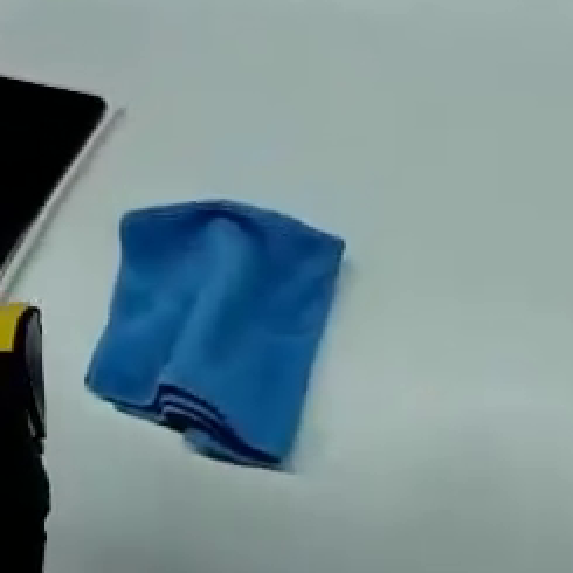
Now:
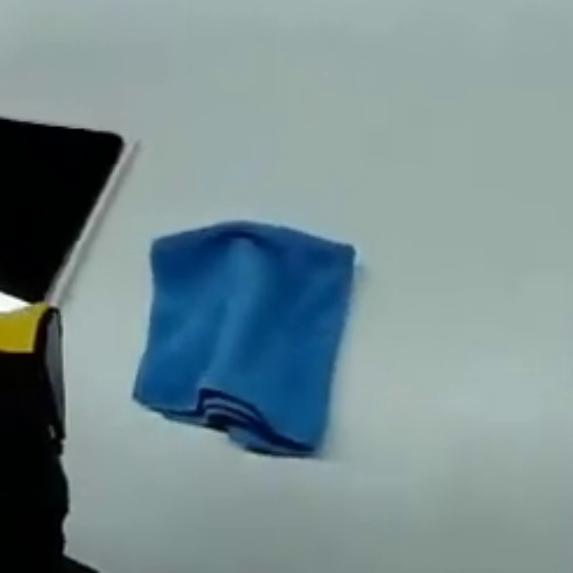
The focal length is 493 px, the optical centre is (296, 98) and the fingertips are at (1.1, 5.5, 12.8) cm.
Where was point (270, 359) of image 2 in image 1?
[241, 354]
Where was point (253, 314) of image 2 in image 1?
[227, 302]
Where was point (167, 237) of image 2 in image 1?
[141, 210]
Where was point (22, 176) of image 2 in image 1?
out of view
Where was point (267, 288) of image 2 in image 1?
[246, 274]
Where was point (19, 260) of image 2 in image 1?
out of view
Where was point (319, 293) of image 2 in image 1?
[301, 285]
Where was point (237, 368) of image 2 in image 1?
[203, 362]
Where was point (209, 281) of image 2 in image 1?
[182, 262]
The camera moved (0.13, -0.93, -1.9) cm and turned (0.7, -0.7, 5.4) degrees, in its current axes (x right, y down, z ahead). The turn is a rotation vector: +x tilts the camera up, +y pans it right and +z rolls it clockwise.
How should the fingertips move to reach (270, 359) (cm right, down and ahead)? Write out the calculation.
Match in image 1: (241, 354)
Lens distortion: too large to triangulate
Depth ≈ 17.1 cm
Right of the camera ≈ -1.0 cm
Down from the camera ≈ 10.0 cm
Offset = (right, down, depth) − fingertips = (-1.0, 10.0, 17.1) − (1.1, 5.5, 12.8) = (-2.1, 4.5, 4.3) cm
If I closed now, would that point be between the fingertips? no
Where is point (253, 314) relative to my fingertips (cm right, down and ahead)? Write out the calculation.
Match in image 1: (227, 302)
Lens distortion: too large to triangulate
Depth ≈ 18.4 cm
Right of the camera ≈ -1.7 cm
Down from the camera ≈ 8.7 cm
Offset = (right, down, depth) − fingertips = (-1.7, 8.7, 18.4) − (1.1, 5.5, 12.8) = (-2.8, 3.2, 5.6) cm
If I closed now, would that point be between the fingertips? no
